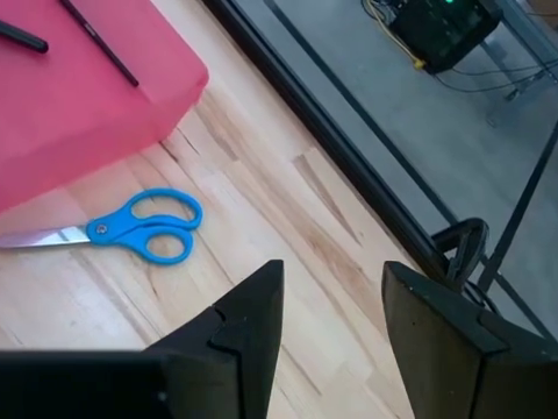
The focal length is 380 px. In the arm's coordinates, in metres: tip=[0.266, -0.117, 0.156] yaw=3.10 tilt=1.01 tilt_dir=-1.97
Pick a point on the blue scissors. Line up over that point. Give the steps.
Blue scissors: pixel (114, 228)
Spot straight below the gripper: (184, 367)
Gap right in the image ≈ -0.061 m
Gap up in the image ≈ 0.080 m
Image right, in the arm's axes = (cos(yaw), sin(yaw)) = (cos(3.10), sin(3.10)) = (-0.999, 0.042)
Image up, in the arm's axes = (-sin(yaw), cos(yaw)) = (-0.042, -0.999)
Move = gap right × image right + gap up × image up = -0.061 × (-0.999, 0.042) + 0.080 × (-0.042, -0.999) = (0.058, -0.082) m
New position = tip + move = (0.266, -0.117) + (0.058, -0.082) = (0.324, -0.199) m
Length of the move = √(0.058² + (-0.082)²) = 0.100 m
Lined up before the move (within 0.02 m)? 0.100 ≥ 0.02, so no
